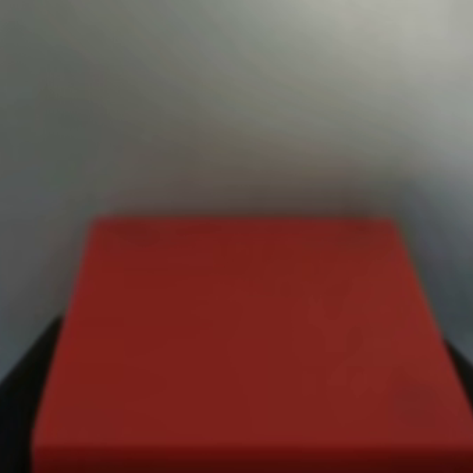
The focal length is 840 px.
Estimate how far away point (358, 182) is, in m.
0.118
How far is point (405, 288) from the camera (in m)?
0.105
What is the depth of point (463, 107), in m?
0.114
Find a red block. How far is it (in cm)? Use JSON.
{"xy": [230, 344], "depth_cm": 9.3}
